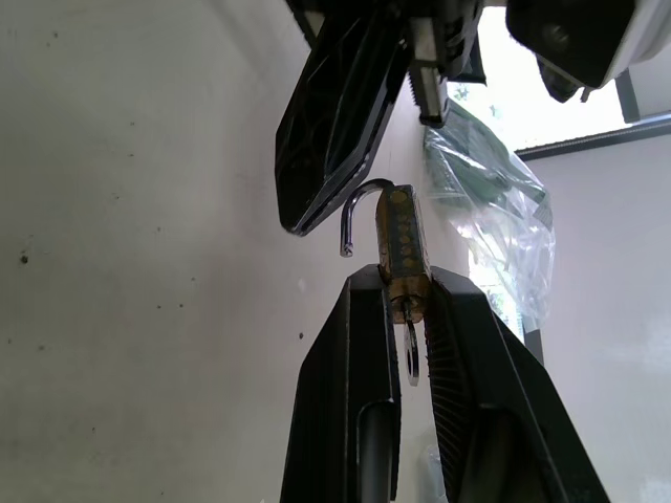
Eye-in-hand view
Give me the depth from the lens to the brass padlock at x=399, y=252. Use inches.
3.6 in.
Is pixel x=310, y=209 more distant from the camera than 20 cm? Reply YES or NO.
NO.
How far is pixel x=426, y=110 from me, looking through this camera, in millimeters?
Approximately 161 mm.
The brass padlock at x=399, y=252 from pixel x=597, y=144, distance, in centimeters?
They're about 90.4 cm apart.
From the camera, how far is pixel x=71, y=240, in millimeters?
Somewhere near 106 mm.
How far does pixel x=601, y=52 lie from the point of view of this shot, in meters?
About 0.111 m from the camera.
